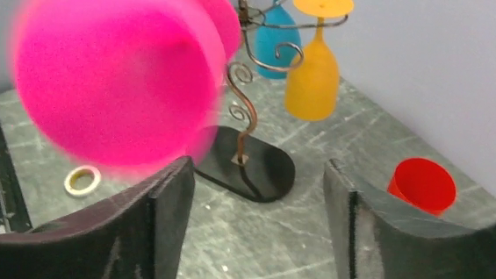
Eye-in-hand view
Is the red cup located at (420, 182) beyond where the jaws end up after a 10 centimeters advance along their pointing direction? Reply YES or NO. YES.
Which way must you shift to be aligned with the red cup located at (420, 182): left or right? Right.
